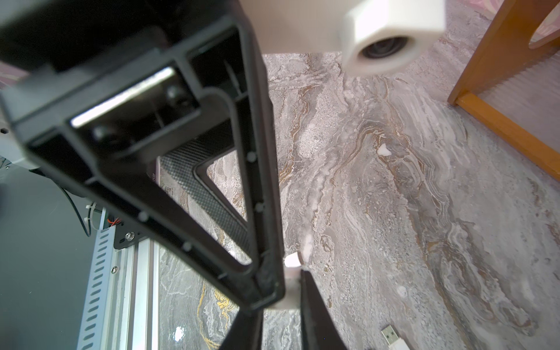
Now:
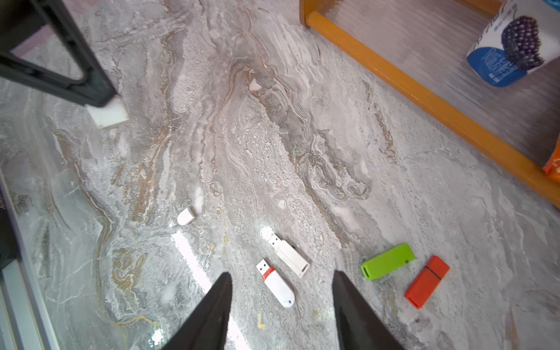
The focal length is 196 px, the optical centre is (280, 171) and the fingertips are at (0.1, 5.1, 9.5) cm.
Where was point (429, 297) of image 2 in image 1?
out of view
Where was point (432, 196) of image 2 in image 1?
out of view
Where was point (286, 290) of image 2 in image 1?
out of view
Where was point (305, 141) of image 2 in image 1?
[439, 227]
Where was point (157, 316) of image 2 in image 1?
out of view
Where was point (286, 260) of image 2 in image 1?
out of view
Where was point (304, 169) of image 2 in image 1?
[435, 259]
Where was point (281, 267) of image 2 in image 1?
out of view
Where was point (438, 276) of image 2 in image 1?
out of view
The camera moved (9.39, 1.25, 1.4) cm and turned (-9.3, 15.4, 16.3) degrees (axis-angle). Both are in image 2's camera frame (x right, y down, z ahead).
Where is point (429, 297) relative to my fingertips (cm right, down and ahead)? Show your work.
Match in image 1: out of view, so can't triangulate
Estimated depth ≈ 20.5 cm
Right of the camera ≈ 15.6 cm
Down from the camera ≈ 12.3 cm
Offset = (right, down, depth) - fingertips = (15.6, 12.3, 20.5) - (0.1, 5.1, 9.5) = (15.5, 7.2, 11.0) cm
Between the fingers? no
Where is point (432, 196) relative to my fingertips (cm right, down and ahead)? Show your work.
Match in image 1: out of view, so can't triangulate
Estimated depth ≈ 23.7 cm
Right of the camera ≈ 18.5 cm
Down from the camera ≈ 2.8 cm
Offset = (right, down, depth) - fingertips = (18.5, 2.8, 23.7) - (0.1, 5.1, 9.5) = (18.4, -2.3, 14.2) cm
Between the fingers? no
